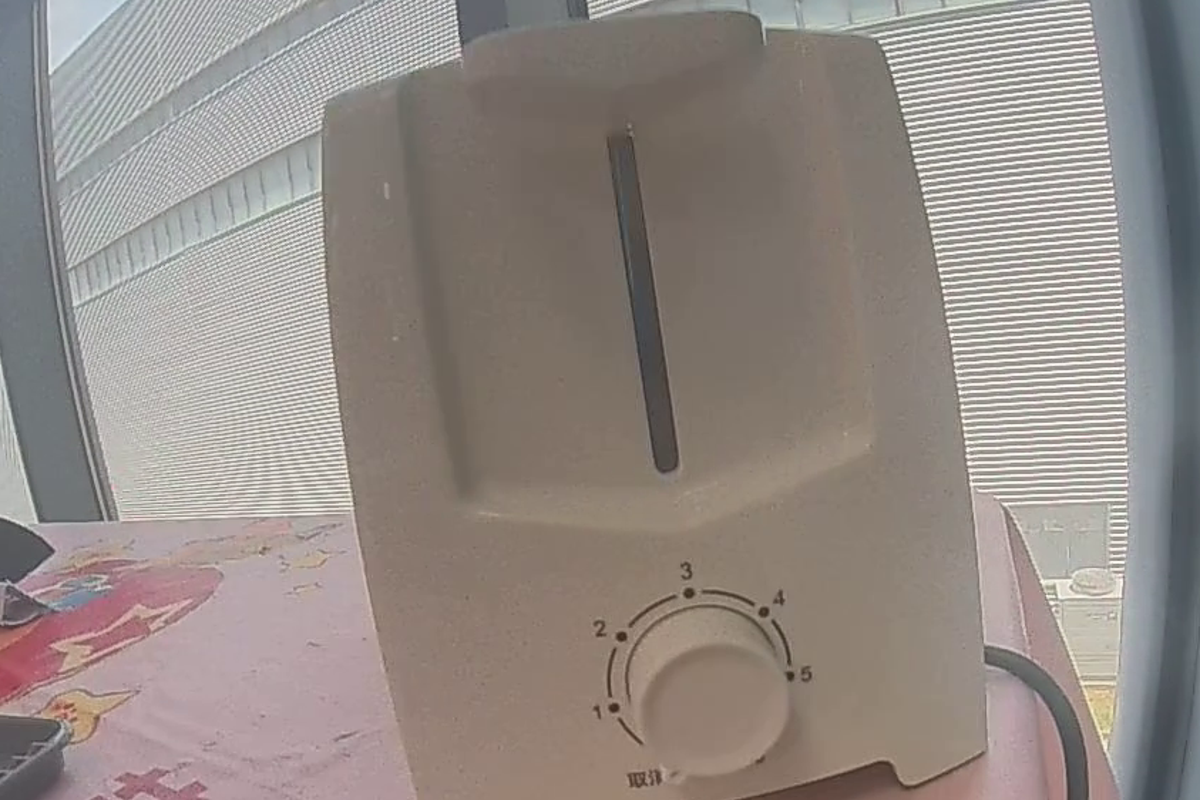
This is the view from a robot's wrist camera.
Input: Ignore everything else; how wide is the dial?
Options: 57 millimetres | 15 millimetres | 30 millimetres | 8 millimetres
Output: 30 millimetres
